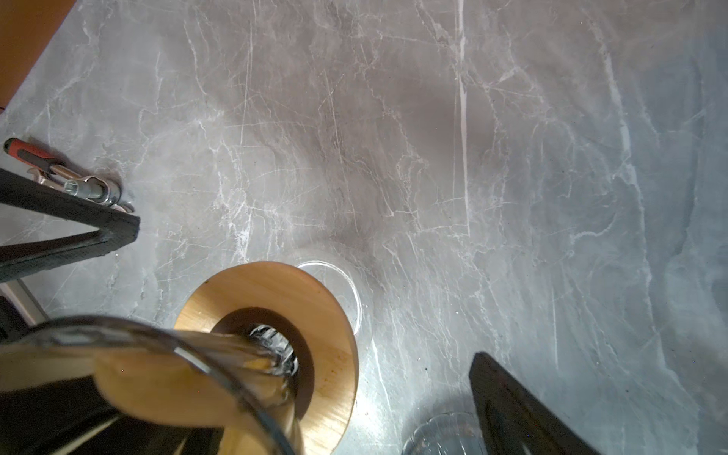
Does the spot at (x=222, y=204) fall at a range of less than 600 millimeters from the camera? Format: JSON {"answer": true}
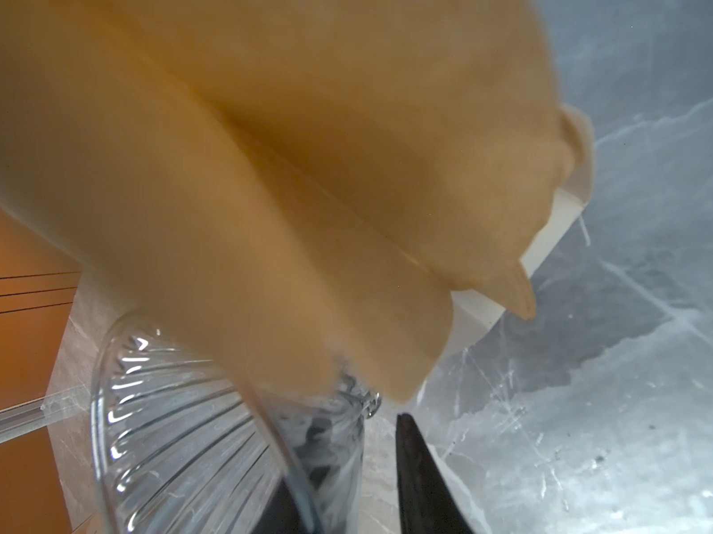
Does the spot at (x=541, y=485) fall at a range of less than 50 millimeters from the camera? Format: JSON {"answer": false}
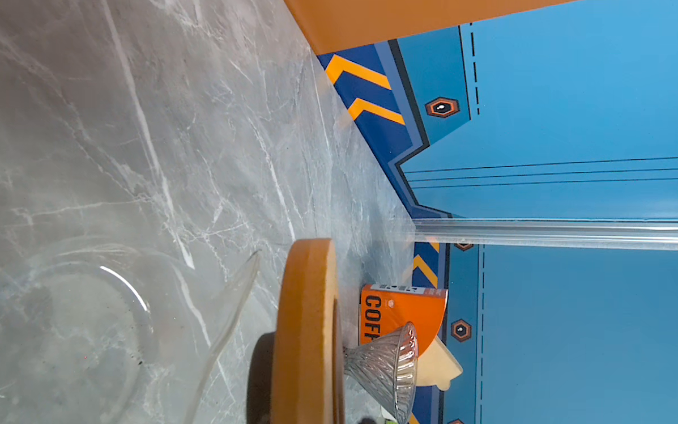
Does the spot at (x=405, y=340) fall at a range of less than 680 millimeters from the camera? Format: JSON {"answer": true}
